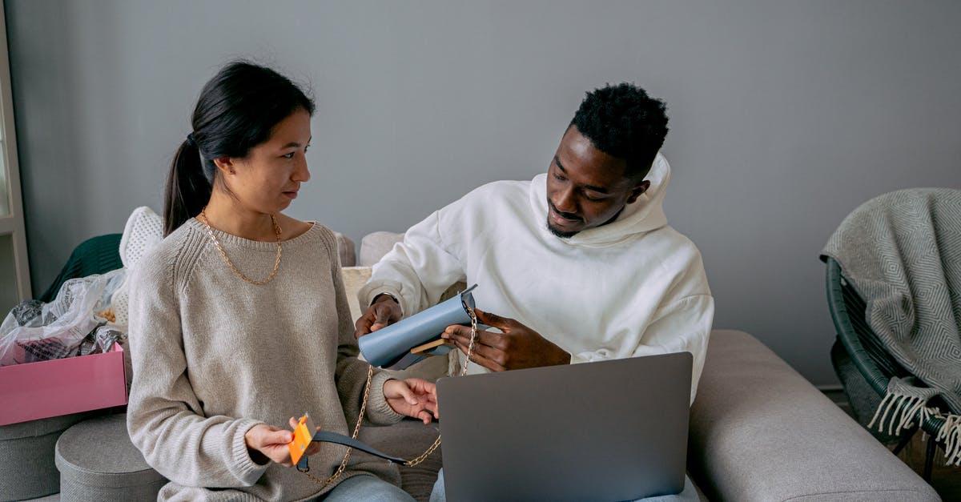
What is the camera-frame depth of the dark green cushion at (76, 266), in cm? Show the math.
Edge pixels: (37, 298), (121, 259)
True span across the line of sight ≈ 27.1 cm
Span in pixels = √((121 − 37)² + (298 − 259)²) = 93 px
Focal length ≈ 700 px
Distance from the camera = focal length × true span / span in pixels = 700 × 27.1 / 93 = 204.0 cm
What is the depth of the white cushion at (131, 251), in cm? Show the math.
Edge pixels: (158, 213), (114, 323)
True span across the line of sight ≈ 31.9 cm
Span in pixels = √((158 − 114)² + (323 − 213)²) = 118 px
Distance from the camera = focal length × true span / span in pixels = 700 × 31.9 / 118 = 189.2 cm
